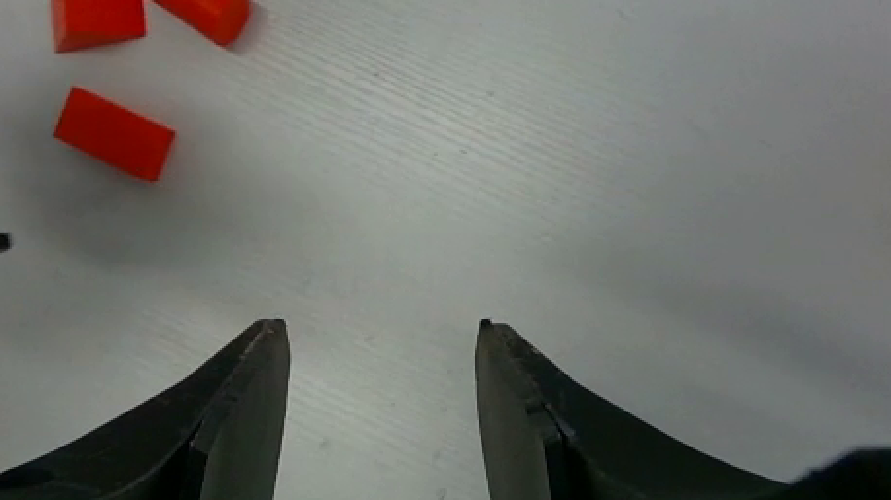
Relative to the hand, does the small red block at [127, 141] fall on the left or right?
a) left
b) right

a

What's the approach distance from the fingertips to the small red block at [127, 141]?
a) 35.0 centimeters
b) 16.8 centimeters
c) 72.8 centimeters
d) 151.6 centimeters

b

